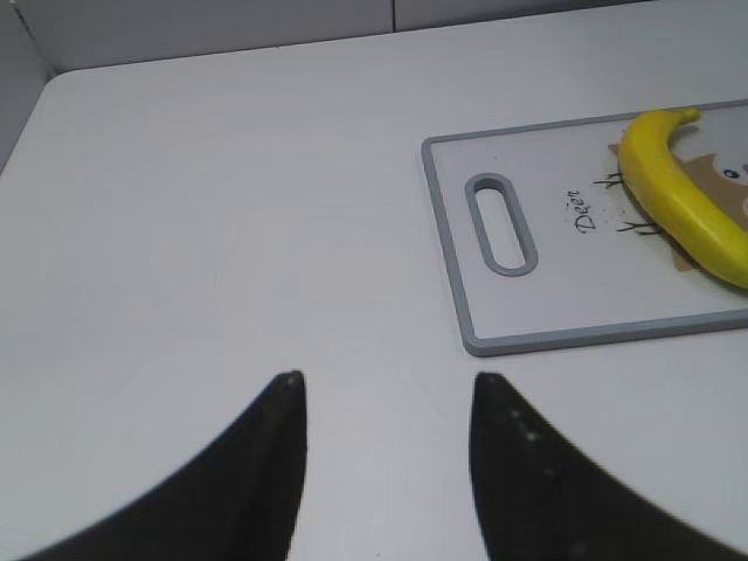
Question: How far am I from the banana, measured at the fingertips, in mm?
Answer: 364 mm

